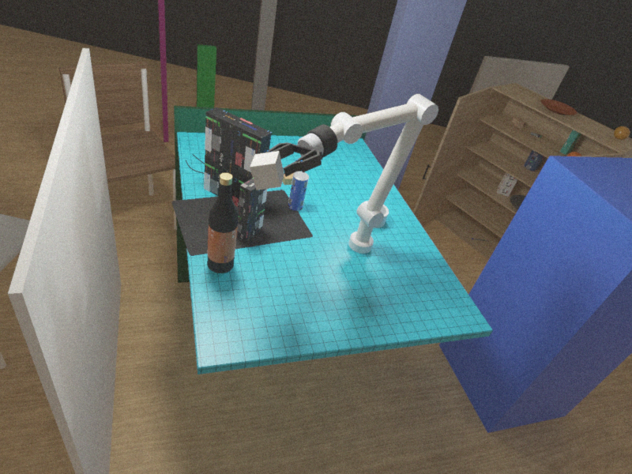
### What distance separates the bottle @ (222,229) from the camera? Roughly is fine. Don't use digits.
One hundred sixteen centimetres.

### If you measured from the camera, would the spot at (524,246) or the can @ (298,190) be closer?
The can @ (298,190).

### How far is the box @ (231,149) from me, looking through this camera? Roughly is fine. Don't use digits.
One hundred thirty-nine centimetres.

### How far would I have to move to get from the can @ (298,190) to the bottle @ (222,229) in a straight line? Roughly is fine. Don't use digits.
Forty centimetres.

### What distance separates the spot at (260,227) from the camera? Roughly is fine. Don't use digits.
One hundred forty-one centimetres.

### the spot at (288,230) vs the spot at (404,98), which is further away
The spot at (404,98).

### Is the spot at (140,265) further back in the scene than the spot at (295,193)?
Yes.

